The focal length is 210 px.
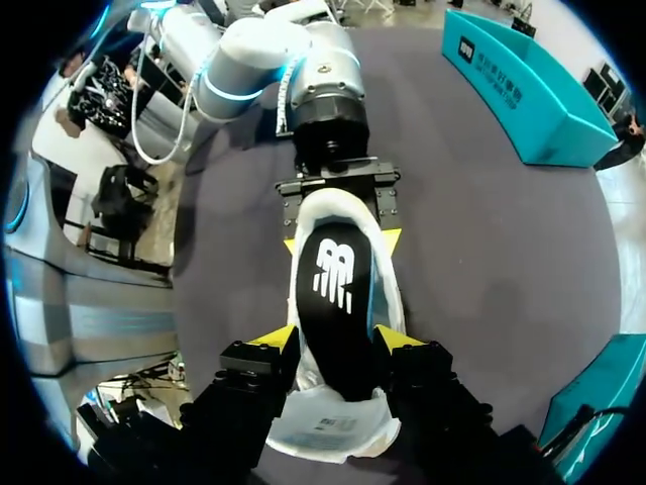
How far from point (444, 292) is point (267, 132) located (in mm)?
372

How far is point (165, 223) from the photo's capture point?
4.542 feet

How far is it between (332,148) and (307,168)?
61 mm

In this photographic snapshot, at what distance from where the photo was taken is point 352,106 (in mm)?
147

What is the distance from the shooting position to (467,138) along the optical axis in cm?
25.5

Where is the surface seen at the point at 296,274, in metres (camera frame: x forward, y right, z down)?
(0.164, -0.032, 0.020)

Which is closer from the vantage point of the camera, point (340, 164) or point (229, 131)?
point (340, 164)

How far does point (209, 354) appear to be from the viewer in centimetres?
26.4

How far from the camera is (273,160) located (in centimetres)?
30.7

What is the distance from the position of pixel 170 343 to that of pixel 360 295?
72.4 cm

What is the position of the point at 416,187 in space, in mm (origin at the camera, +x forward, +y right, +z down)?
(256, 103, -80)

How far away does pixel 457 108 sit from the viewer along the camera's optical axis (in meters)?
0.269

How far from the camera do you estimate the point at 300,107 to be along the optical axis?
15.1 cm

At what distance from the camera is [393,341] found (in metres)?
0.095

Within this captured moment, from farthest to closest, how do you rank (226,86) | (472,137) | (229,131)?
(229,131)
(472,137)
(226,86)

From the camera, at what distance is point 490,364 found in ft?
0.628

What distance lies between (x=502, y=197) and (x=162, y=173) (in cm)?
257.7

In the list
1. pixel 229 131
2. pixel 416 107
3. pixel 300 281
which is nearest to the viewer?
pixel 300 281

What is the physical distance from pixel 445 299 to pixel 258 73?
357 millimetres

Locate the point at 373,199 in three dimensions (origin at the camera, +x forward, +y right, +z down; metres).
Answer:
(0.224, 0.040, -0.053)

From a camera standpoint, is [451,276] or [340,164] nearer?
[340,164]

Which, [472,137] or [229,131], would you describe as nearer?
[472,137]

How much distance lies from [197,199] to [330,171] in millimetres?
281
